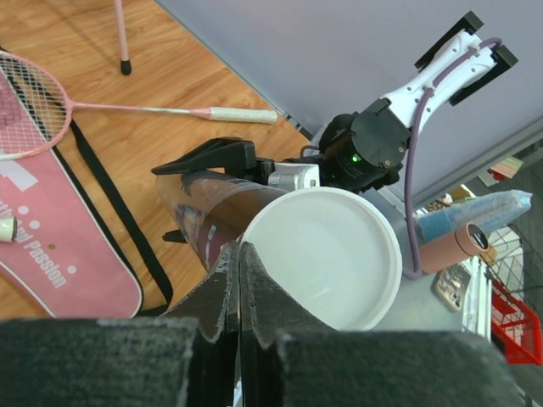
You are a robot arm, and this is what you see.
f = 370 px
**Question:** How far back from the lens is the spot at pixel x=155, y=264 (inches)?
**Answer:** around 20.1 in

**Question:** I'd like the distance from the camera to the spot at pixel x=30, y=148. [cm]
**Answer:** around 48.1 cm

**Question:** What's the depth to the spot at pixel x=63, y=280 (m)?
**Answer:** around 0.423 m

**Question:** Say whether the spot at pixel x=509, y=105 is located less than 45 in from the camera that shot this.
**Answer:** yes

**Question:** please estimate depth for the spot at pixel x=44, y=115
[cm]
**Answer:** around 52.2 cm

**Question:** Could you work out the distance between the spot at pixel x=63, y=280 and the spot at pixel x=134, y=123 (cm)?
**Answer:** around 30.3 cm

